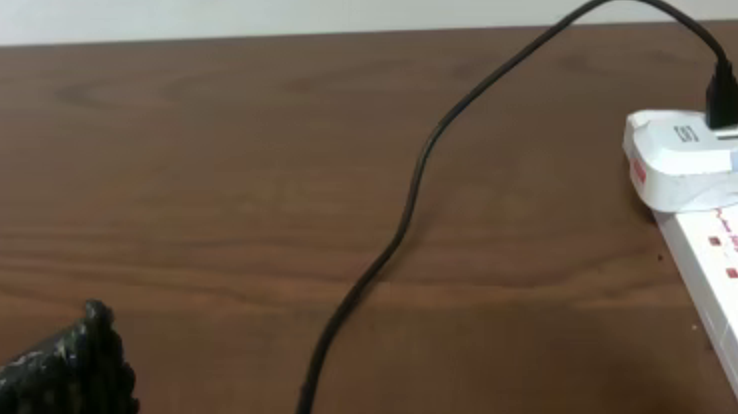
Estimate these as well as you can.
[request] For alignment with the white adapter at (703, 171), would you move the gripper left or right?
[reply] Right
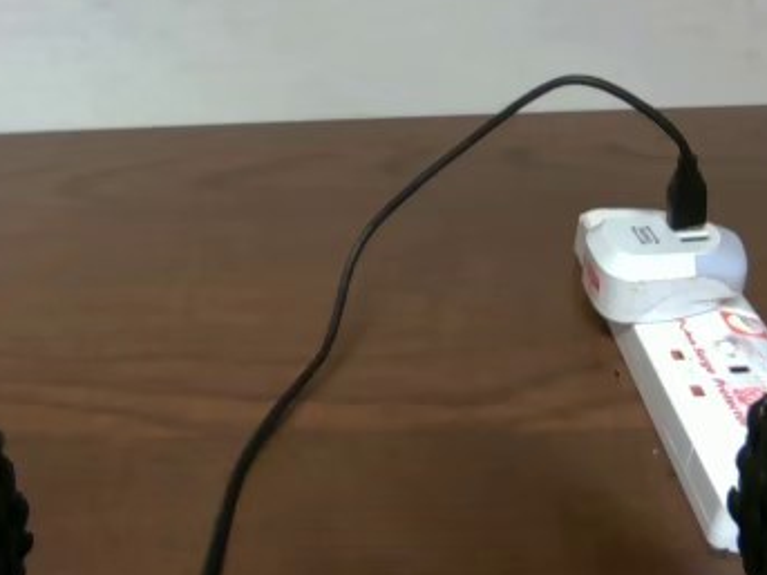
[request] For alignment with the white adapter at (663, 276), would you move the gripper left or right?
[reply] Right
